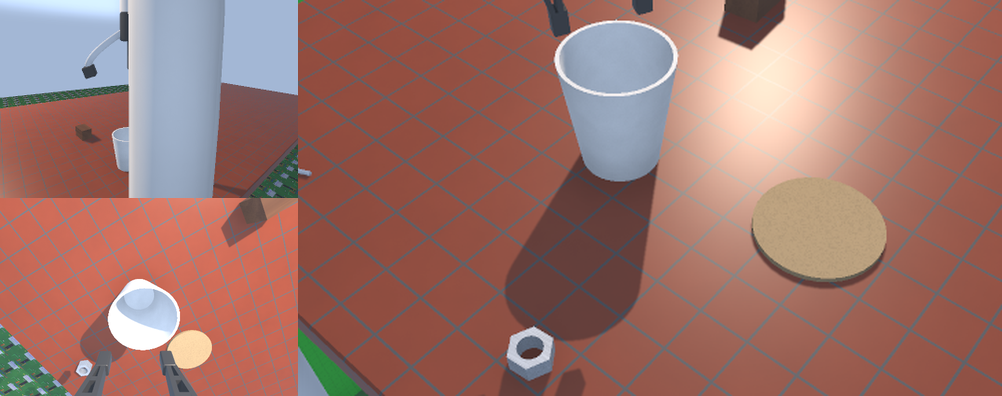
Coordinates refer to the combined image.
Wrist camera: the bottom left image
How far are the gripper fingertips from the block?
Answer:
About 10.0 in
How far are the gripper fingertips from the cup?
Answer:
About 4.4 in
